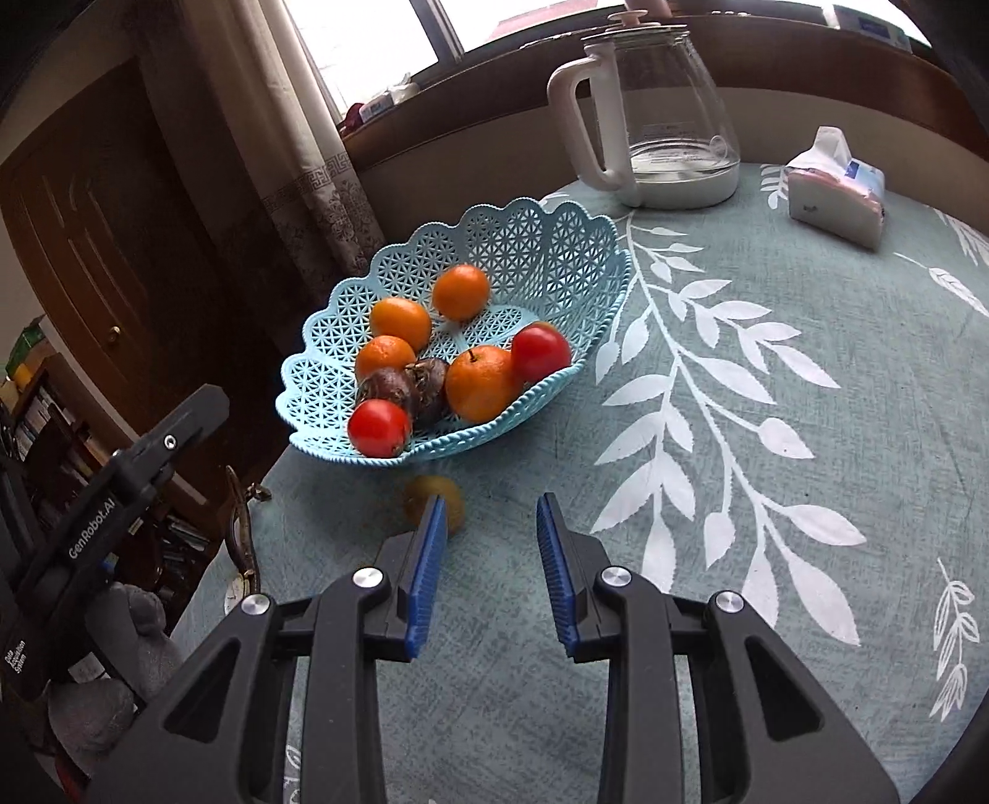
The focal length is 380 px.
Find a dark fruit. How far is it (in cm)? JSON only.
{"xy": [427, 375], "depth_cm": 20.6}
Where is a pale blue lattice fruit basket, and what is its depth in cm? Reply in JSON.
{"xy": [557, 266], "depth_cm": 23.6}
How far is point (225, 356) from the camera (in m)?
1.360
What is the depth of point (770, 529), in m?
0.113
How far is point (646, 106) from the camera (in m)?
0.245
